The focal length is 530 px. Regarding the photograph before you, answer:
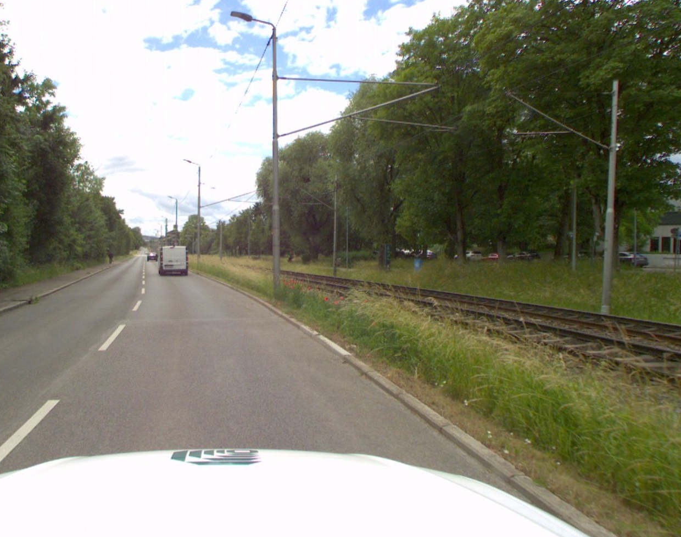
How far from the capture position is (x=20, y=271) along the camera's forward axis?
66.5 ft

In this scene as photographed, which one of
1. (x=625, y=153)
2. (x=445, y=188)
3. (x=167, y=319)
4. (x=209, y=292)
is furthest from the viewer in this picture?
(x=445, y=188)

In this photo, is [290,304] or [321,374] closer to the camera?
[321,374]

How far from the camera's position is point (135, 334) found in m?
9.46

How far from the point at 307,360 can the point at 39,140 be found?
972 inches

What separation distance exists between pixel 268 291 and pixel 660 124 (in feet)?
58.0

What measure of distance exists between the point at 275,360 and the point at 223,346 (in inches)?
54.8

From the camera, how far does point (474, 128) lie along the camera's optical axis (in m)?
31.1

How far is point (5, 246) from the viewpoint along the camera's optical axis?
57.2ft

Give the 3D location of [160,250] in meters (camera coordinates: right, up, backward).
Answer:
(-12.50, 1.15, -34.84)

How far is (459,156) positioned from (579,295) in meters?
15.7

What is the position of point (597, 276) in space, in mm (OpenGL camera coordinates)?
(10477, -265, -26482)

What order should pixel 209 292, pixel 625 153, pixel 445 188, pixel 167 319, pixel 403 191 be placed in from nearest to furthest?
pixel 167 319
pixel 209 292
pixel 625 153
pixel 445 188
pixel 403 191

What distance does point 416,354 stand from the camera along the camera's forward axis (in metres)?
6.97

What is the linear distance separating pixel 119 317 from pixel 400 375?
7.90 metres

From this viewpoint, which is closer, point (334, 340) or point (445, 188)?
point (334, 340)

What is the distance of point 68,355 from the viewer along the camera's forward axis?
291 inches

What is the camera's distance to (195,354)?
7.79 meters

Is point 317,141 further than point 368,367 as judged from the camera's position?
Yes

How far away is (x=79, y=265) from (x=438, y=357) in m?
39.8

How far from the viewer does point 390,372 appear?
21.8 ft

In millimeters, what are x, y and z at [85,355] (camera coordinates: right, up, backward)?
(-3895, -1335, -7513)

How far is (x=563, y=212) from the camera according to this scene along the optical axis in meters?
45.2
